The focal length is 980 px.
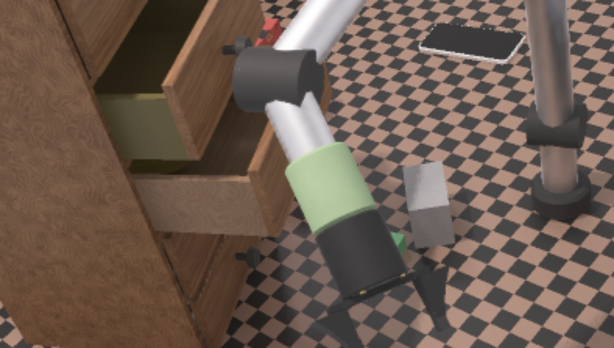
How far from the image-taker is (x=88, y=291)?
1.167 m

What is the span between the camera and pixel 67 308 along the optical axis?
1206 millimetres

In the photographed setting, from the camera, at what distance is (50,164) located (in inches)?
40.11

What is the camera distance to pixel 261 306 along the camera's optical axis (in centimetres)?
126.4

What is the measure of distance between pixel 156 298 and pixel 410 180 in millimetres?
366

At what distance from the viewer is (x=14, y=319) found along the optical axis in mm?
1260

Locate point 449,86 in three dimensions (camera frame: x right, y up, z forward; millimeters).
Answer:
(211, 131, 1520)

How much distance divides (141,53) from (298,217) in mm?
356

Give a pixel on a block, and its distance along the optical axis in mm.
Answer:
(429, 205), 1242 mm

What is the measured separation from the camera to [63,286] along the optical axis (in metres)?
1.175

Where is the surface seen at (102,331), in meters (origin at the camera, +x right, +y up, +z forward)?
(-0.260, -0.201, 1.223)

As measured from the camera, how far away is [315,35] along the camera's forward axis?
802mm

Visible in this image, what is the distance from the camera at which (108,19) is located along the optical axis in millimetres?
940
